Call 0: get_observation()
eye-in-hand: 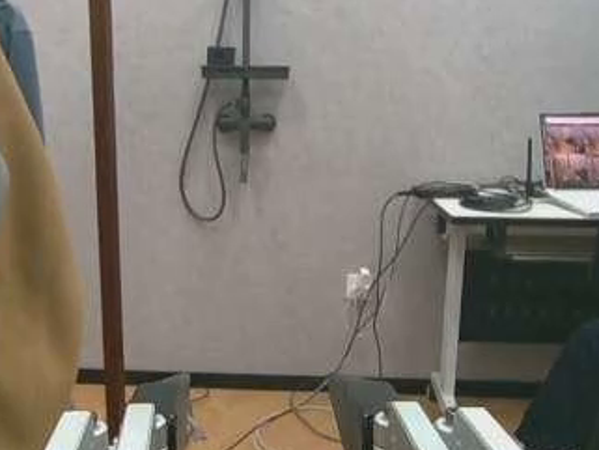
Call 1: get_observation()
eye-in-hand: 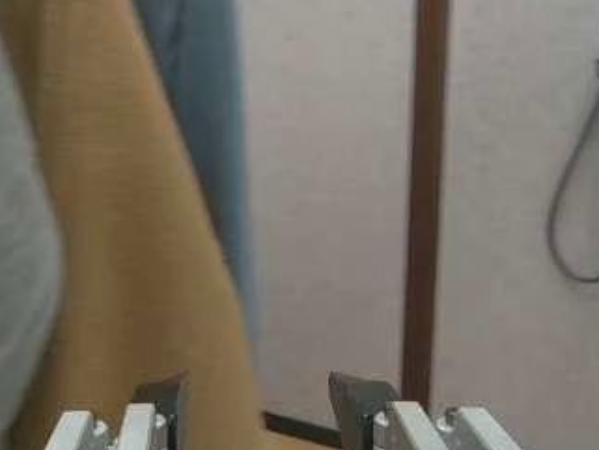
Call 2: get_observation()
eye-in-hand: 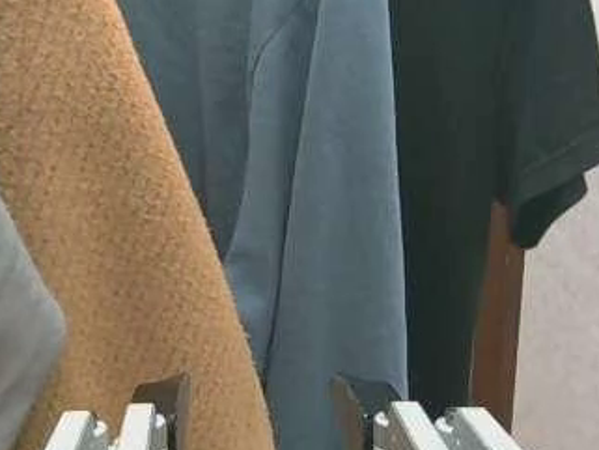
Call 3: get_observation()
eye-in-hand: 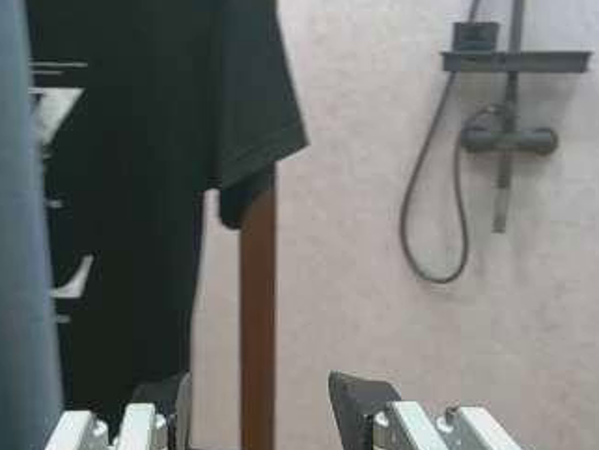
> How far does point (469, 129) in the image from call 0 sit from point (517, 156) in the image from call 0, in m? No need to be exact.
0.2 m
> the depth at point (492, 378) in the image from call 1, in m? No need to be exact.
1.9 m
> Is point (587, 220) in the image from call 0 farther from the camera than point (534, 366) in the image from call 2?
yes
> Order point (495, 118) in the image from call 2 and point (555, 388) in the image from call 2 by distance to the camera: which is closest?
point (495, 118) in the image from call 2
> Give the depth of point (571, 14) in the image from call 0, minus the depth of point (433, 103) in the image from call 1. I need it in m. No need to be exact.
1.3 m
